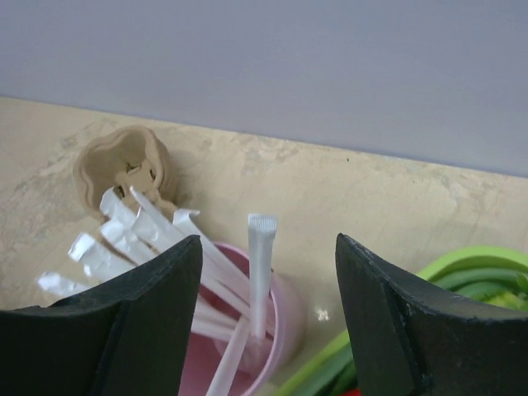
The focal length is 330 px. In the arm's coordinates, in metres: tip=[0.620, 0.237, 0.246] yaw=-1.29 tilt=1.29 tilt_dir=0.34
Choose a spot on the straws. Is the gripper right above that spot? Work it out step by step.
Straws: pixel (261, 264)
Spot straight below the gripper: (275, 252)
Gap right in the image ≈ -0.009 m
Gap up in the image ≈ -0.003 m
Image right, in the arm's axes = (cos(yaw), sin(yaw)) = (cos(-1.29), sin(-1.29)) = (0.277, -0.961)
Image up, in the arm's axes = (-sin(yaw), cos(yaw)) = (0.961, 0.277)
Move = gap right * image right + gap up * image up = -0.009 * (0.277, -0.961) + (-0.003) * (0.961, 0.277) = (-0.005, 0.008) m
Target = tip + move = (0.620, 0.237) + (-0.005, 0.008) = (0.615, 0.245) m
Distance to move = sqrt((-0.005)^2 + 0.008^2) = 0.009 m
Lined up (within 0.02 m)? 0.009 < 0.02, so yes
